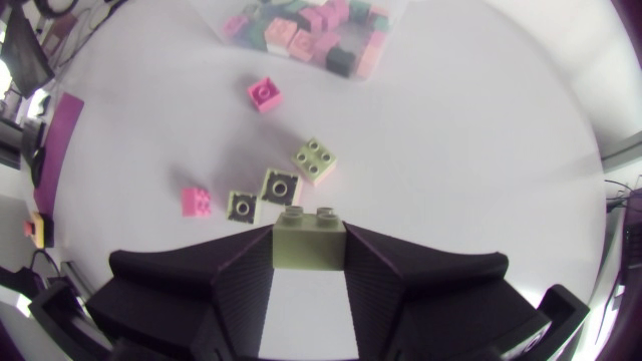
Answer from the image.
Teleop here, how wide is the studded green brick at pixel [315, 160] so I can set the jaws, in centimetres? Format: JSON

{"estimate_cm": 3.5}

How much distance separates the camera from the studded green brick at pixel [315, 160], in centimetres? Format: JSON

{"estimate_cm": 21.2}

